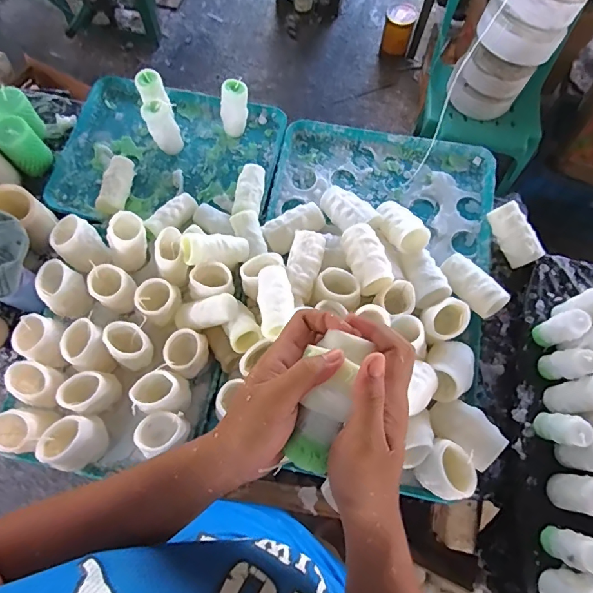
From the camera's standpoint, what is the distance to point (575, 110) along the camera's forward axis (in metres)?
1.427

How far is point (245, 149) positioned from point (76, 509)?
0.740 m

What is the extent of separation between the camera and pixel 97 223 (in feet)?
2.723

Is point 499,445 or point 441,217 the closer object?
point 499,445

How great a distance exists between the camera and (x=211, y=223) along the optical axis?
80.6 centimetres

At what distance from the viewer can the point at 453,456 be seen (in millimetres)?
617

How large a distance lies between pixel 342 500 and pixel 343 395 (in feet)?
0.234

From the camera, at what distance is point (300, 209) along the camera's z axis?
2.646 ft

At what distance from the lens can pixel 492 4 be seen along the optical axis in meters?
1.148

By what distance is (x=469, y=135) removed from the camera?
1.314 m

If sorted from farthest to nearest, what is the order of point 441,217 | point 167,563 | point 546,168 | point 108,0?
point 108,0 → point 546,168 → point 441,217 → point 167,563

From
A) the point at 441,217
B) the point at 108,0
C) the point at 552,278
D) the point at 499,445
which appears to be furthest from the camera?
the point at 108,0

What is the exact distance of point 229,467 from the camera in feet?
1.037

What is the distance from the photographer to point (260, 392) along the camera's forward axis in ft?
1.011

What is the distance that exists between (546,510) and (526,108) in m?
1.159

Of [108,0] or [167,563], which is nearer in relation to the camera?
[167,563]

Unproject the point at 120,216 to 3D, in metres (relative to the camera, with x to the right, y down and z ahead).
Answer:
(-0.311, -0.141, 0.748)

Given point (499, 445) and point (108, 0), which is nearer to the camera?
point (499, 445)

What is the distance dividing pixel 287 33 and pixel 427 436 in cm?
189.7

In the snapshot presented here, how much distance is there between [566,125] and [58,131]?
59.82 inches

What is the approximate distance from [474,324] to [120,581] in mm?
668

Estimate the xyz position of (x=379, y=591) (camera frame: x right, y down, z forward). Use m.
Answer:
(0.059, 0.210, 0.305)

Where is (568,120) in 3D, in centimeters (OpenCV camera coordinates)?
(90.3, -58.3, 142.5)
